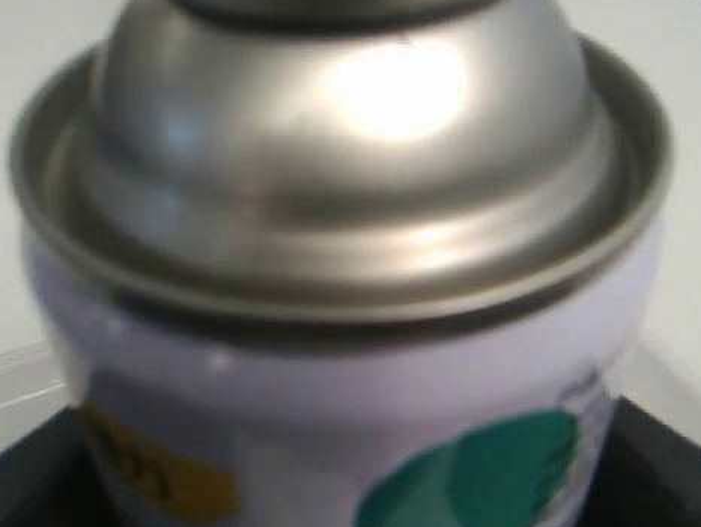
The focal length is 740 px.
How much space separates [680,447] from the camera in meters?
0.089

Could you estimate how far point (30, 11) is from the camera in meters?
0.462

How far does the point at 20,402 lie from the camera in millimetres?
233

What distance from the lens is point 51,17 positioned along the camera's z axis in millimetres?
456

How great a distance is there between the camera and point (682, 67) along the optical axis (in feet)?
1.327

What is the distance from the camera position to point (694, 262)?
28.4 cm

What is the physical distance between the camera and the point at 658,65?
406 mm

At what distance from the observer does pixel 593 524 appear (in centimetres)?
9.8
